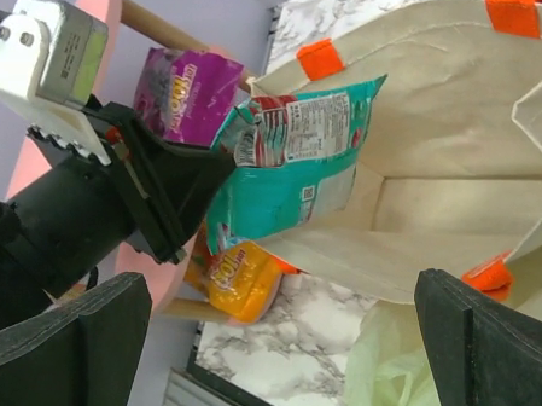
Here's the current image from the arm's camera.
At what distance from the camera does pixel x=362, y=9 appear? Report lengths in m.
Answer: 0.766 m
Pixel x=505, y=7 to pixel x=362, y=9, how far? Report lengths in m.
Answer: 0.493 m
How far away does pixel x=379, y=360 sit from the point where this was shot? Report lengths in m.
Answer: 0.329 m
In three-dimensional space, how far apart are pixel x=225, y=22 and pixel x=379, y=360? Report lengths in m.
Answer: 0.781 m
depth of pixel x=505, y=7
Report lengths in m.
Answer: 0.308 m
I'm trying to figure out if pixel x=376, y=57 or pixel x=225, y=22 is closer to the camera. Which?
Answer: pixel x=376, y=57
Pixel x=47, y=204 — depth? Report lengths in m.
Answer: 0.251 m
